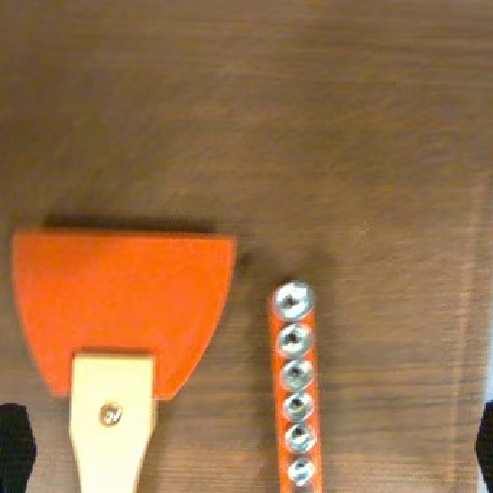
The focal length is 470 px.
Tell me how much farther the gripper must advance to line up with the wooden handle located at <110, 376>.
About 0.087 meters.
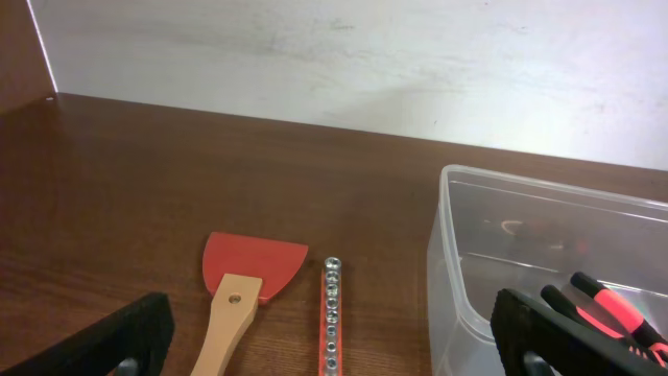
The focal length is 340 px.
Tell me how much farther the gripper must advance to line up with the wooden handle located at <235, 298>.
About 0.137 meters.
